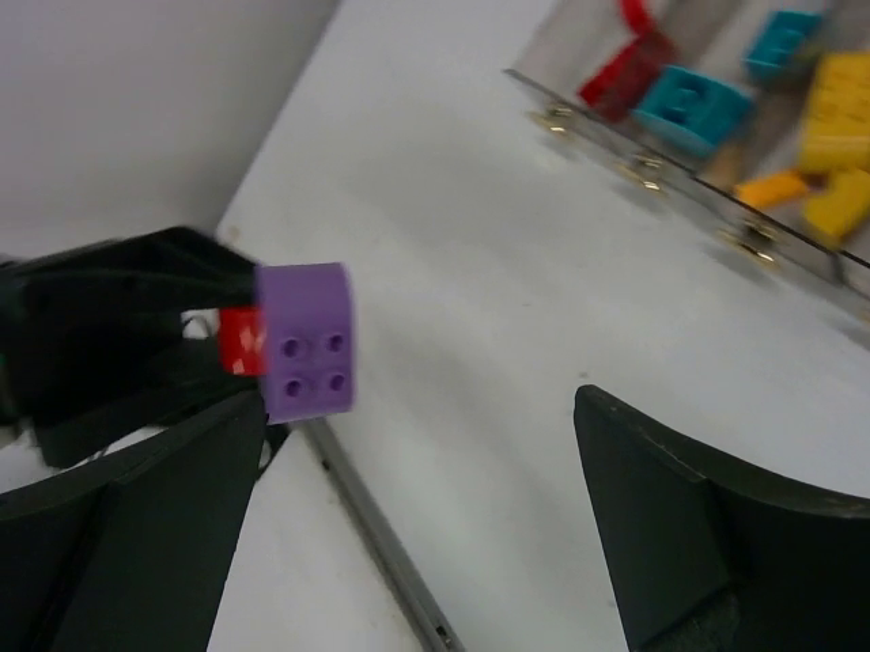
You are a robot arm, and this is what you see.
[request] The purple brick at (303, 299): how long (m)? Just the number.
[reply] 0.056
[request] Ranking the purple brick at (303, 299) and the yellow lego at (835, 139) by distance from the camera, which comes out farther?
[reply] yellow lego
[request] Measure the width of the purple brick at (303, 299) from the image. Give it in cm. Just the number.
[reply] 3.1
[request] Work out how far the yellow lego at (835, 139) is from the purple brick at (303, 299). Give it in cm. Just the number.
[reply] 26.9
